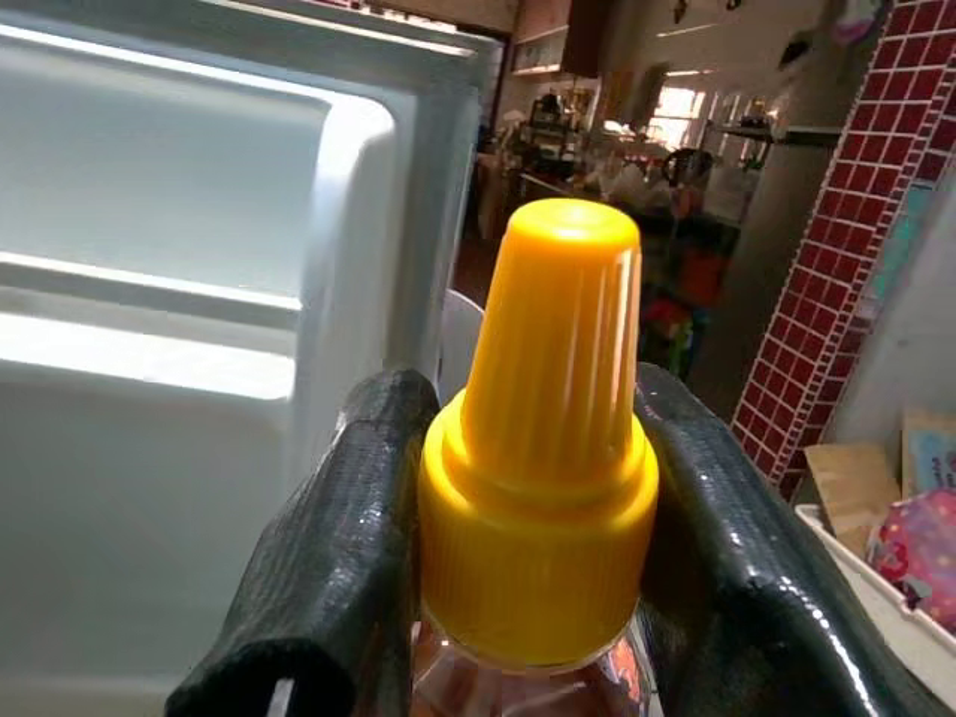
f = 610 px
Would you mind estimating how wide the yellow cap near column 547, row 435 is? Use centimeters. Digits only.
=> 2.6
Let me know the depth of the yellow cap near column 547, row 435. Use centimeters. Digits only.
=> 6.3
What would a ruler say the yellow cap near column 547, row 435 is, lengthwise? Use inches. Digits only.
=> 2.1
